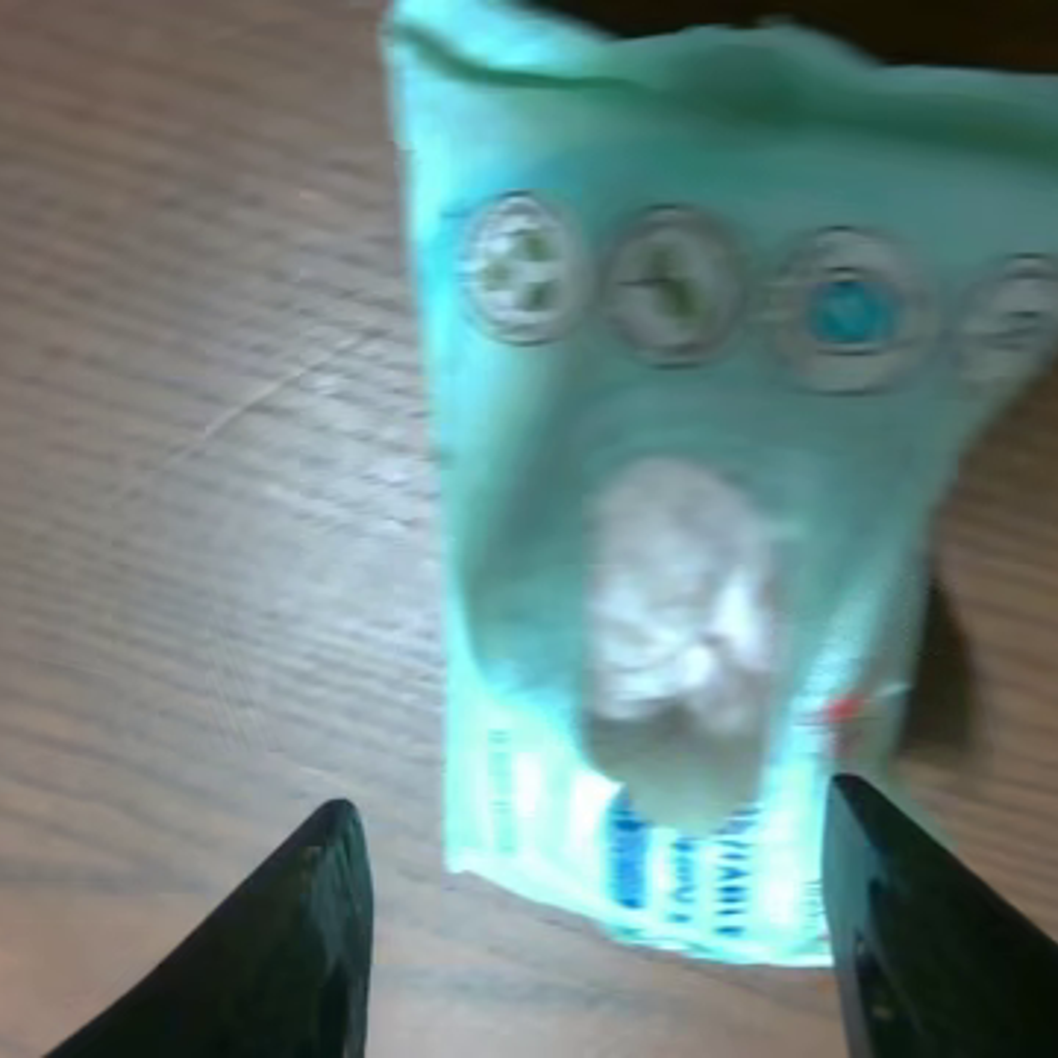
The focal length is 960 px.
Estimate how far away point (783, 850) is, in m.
0.116
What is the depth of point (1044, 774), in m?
0.144
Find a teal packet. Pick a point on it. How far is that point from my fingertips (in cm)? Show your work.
Where the fingertips would meet: at (571, 875), depth ≈ 9.5 cm
Teal packet: at (774, 245), depth ≈ 9.1 cm
Ahead = object depth − fingertip depth = 9.1 − 9.5 = -0.4 cm
Right of the fingertips ≈ 1.9 cm
Down from the fingertips ≈ -6.2 cm
Straight-line distance = √(ahead² + right² + down²) = √((-0.4)² + 1.9² + (-6.2)²) = 6.5 cm
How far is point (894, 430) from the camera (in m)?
0.098
